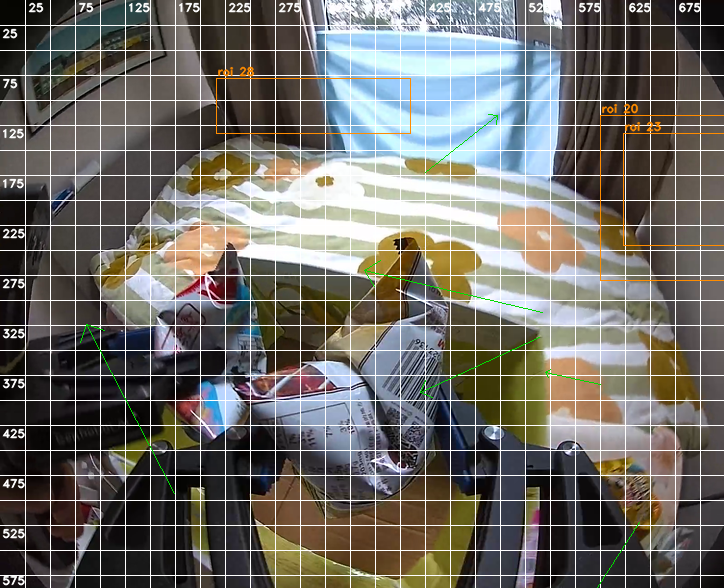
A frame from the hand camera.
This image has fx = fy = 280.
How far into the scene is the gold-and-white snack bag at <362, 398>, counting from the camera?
0.083 m
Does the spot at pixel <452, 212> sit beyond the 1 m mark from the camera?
No
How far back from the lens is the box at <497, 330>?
0.196 m
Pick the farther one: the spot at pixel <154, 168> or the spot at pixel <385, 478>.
The spot at pixel <154, 168>
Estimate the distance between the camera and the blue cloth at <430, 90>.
0.955 m
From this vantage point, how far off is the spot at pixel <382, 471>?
0.084 m
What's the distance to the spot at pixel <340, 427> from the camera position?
0.079 m
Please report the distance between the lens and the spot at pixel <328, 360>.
0.096 m
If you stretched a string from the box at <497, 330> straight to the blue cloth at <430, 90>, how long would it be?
1.275 m
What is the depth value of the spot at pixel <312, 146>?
1.308 m
